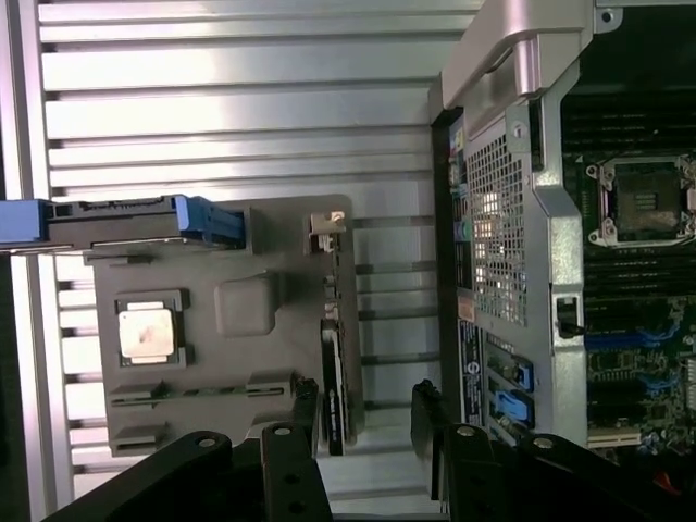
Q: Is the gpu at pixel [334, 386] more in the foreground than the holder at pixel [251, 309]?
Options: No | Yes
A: No
